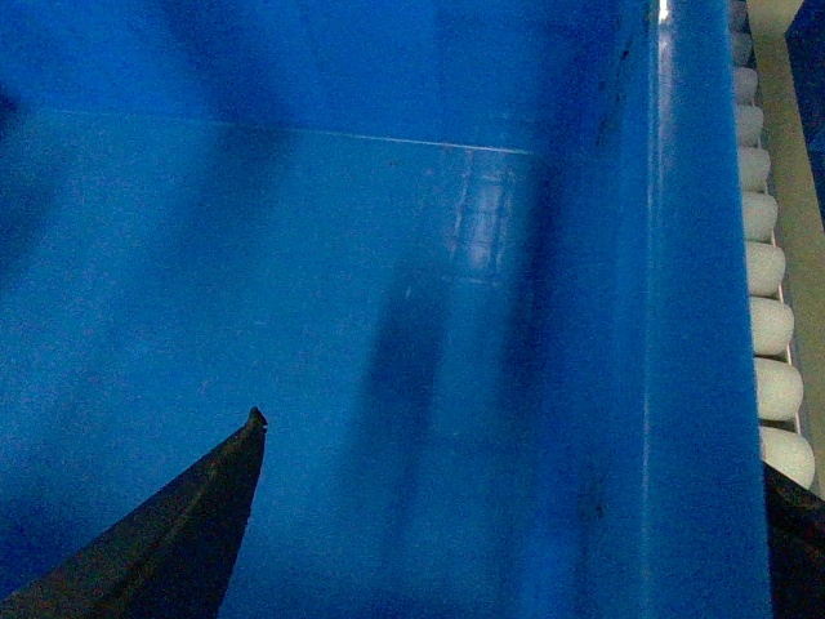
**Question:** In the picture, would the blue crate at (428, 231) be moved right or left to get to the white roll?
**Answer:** Right.

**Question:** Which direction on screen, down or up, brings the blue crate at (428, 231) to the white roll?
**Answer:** Down.

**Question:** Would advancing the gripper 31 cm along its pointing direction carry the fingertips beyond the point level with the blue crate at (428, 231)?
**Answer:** Yep.

